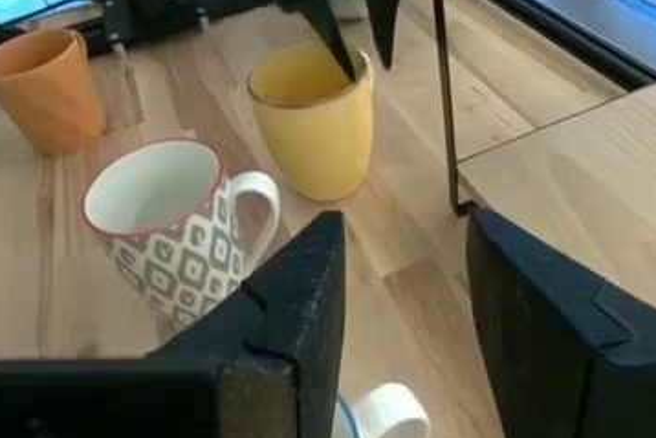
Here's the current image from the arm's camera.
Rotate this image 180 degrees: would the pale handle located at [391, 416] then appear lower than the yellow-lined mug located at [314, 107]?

No.

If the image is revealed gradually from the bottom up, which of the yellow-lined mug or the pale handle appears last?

The yellow-lined mug.

